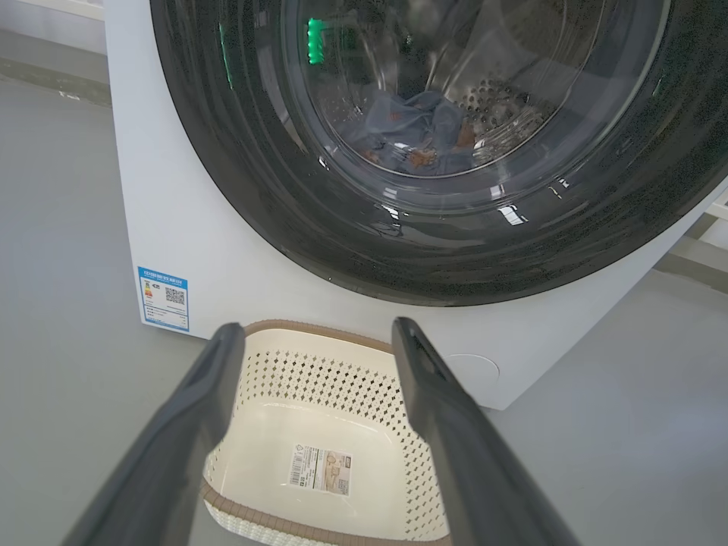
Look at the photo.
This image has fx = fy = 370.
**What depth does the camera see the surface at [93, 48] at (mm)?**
About 1049 millimetres

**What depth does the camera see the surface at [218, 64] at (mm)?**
About 283 millimetres

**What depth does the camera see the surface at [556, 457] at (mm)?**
About 603 millimetres

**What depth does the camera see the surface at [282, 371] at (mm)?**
About 497 millimetres

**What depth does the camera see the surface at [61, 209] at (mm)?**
About 662 millimetres

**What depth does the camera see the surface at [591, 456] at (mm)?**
About 627 millimetres

